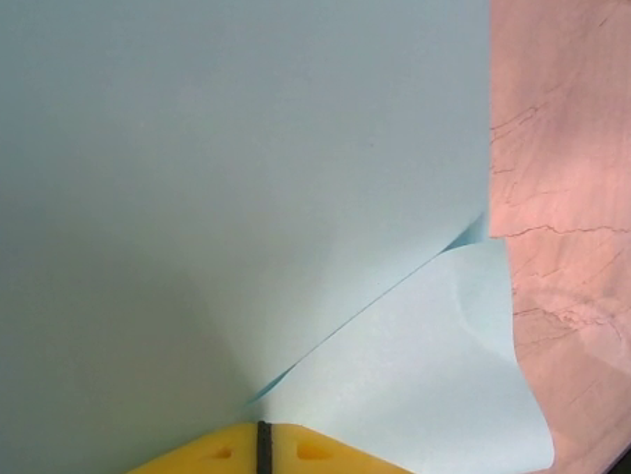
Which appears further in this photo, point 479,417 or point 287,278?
point 479,417

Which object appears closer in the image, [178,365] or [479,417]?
[178,365]

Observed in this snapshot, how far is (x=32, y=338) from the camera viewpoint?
0.059 meters

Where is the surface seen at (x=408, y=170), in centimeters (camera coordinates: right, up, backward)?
(1.5, 1.1, -9.3)

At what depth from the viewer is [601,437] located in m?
0.273

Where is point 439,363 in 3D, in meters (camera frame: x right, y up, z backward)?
(0.025, -0.026, -0.114)

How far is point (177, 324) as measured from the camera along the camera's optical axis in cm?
7.2

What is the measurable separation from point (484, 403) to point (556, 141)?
59mm

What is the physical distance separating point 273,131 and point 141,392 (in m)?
0.039

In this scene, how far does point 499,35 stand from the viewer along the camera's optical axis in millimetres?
96

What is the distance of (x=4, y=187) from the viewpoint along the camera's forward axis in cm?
5.1

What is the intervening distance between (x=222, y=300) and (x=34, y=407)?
2.7 centimetres

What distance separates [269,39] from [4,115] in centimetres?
3.1

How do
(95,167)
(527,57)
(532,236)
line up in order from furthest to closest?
(532,236) → (527,57) → (95,167)

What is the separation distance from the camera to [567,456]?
0.803 feet

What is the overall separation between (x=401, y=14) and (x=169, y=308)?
52 millimetres

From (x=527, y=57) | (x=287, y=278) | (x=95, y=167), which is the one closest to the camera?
(x=95, y=167)

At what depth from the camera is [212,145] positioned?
0.215ft

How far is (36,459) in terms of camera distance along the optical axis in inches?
2.55

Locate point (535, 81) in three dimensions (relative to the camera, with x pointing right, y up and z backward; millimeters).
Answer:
(42, 30, -109)

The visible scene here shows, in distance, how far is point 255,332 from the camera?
0.082m
